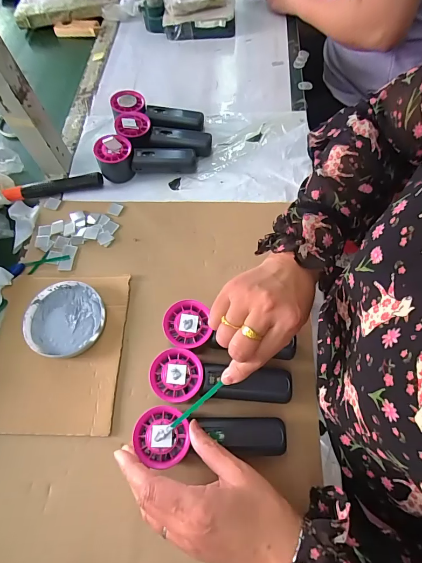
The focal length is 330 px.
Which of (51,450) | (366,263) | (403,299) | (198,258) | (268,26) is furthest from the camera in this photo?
(268,26)

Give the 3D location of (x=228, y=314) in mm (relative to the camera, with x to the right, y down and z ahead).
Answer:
(16, 31, 305)

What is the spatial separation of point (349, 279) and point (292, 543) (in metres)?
0.219

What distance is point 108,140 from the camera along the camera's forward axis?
19.47 inches

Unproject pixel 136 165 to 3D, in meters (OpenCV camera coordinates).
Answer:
(-0.120, -0.186, 0.523)

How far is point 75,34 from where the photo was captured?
768mm

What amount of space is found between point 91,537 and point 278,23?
3.189 ft

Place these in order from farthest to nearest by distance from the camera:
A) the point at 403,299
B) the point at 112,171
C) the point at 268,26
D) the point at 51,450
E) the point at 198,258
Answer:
the point at 268,26, the point at 112,171, the point at 198,258, the point at 51,450, the point at 403,299

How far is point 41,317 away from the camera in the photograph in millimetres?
439

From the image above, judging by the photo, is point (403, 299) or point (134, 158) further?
point (134, 158)

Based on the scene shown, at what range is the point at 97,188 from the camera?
539 millimetres

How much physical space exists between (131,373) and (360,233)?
31.6 centimetres

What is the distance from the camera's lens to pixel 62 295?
45.0 centimetres

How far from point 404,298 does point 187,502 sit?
0.740 ft

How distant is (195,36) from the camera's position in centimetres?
71.1

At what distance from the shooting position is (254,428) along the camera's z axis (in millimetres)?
345

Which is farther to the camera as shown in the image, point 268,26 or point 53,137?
point 268,26

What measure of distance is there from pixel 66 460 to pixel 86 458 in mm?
22

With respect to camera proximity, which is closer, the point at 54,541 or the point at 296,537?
the point at 296,537

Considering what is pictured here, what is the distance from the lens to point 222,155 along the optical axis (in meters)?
0.559

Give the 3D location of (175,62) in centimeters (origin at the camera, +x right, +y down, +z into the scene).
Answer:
(-7.6, -47.0, 70.0)

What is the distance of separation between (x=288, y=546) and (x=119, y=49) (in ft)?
2.944

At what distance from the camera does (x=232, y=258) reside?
18.46 inches
